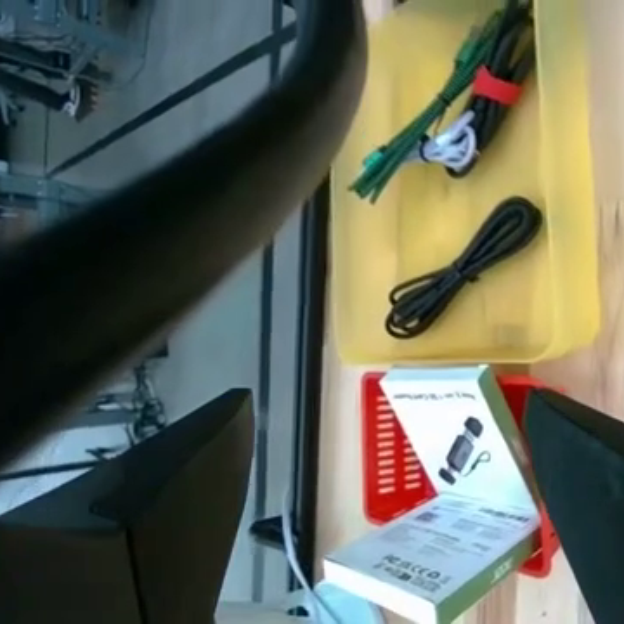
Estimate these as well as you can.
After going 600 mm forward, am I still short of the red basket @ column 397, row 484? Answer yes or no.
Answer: no
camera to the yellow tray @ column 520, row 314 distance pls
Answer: about 390 mm
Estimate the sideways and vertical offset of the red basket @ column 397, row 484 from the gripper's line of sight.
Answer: right: 31 mm, down: 209 mm
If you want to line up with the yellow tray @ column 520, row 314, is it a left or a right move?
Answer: right
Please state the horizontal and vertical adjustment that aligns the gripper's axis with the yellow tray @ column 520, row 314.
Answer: right: 113 mm, down: 76 mm
